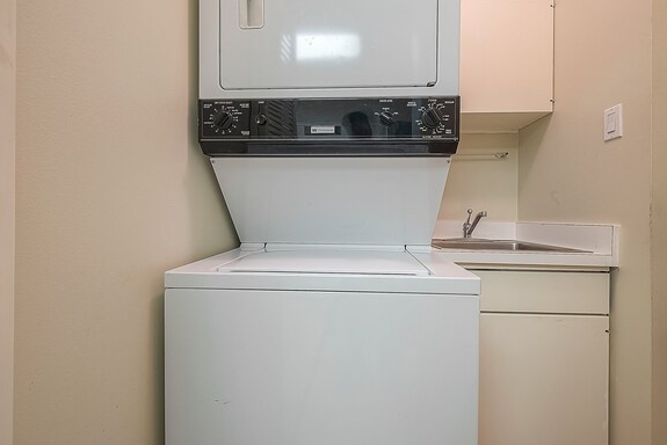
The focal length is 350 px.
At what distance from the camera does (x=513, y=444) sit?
1.24 metres

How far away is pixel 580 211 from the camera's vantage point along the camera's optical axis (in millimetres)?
1384

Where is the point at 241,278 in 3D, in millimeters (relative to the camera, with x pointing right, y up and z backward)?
(-211, -129, -808)

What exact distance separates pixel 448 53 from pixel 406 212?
1.72ft

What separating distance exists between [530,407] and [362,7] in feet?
4.83

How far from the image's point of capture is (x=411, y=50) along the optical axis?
103cm

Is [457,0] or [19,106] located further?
[457,0]

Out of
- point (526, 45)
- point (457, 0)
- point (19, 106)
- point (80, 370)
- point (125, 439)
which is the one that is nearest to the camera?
point (19, 106)

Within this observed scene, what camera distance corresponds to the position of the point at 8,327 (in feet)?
1.67

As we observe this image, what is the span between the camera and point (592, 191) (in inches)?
51.6

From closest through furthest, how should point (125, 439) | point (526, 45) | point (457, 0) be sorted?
1. point (125, 439)
2. point (457, 0)
3. point (526, 45)

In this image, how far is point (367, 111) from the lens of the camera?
41.2 inches

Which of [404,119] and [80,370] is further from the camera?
[404,119]

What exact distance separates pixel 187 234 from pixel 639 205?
1.41 metres

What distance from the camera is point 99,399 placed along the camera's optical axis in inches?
27.4

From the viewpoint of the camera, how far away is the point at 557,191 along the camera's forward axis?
1570 millimetres

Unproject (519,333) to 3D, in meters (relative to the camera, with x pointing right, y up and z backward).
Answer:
(0.67, -0.40, -1.24)

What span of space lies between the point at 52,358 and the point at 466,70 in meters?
1.77

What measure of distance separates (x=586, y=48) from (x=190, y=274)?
1650 mm

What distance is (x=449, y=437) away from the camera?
2.53ft

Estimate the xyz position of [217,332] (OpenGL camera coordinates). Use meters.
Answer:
(-0.27, -0.25, -0.82)

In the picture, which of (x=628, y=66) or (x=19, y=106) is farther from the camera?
(x=628, y=66)

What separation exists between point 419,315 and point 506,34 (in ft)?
4.88
